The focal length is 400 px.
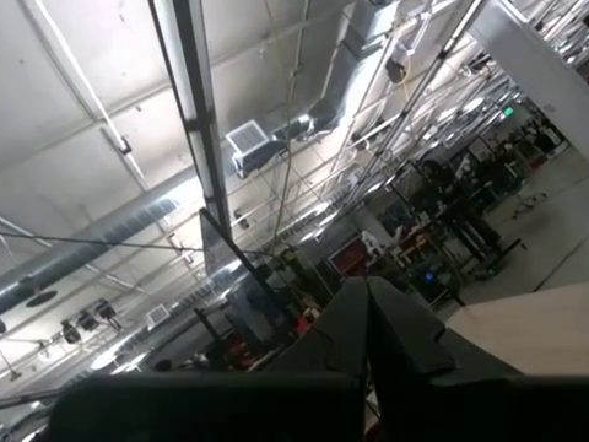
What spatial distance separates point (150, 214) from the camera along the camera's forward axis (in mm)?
3582

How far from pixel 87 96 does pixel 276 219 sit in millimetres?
2618

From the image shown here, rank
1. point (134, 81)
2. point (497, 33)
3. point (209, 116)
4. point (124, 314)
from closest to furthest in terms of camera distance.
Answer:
point (209, 116), point (134, 81), point (497, 33), point (124, 314)

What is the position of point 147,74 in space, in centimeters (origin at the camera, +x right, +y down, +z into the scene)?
(-96.4, -97.0, 272.9)

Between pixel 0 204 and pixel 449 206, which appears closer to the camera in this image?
pixel 0 204

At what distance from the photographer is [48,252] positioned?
10.911 ft

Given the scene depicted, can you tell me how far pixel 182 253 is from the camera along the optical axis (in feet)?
15.038

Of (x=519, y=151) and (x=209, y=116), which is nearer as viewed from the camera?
(x=209, y=116)

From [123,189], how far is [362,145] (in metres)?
2.810

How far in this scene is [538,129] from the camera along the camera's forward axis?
16.069 ft

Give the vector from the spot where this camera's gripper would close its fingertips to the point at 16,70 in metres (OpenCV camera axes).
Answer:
(-1.485, -0.815, 2.126)

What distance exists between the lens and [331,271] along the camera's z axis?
15.727ft

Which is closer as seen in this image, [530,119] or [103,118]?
[103,118]

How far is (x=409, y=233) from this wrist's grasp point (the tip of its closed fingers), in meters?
4.887

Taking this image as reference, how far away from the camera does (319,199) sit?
496.5 centimetres

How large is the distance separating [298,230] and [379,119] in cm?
172.6

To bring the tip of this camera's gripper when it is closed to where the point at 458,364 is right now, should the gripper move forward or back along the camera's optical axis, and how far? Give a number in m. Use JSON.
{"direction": "back", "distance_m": 0.049}

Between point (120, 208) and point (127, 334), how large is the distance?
1.668 m

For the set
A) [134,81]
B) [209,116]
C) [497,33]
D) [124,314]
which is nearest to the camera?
[209,116]

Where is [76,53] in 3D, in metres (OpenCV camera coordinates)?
(-1.210, -0.935, 2.330)

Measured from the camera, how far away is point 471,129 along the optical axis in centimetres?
504.2

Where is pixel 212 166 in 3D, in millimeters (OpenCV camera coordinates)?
(-569, -385, 2885)

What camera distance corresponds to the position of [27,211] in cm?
305.7

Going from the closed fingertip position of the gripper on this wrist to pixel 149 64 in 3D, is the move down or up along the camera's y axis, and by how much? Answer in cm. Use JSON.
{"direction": "up", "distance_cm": 103.4}

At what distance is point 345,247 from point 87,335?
2965 millimetres

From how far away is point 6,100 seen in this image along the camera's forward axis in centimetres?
233.1

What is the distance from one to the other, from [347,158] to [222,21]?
2585mm
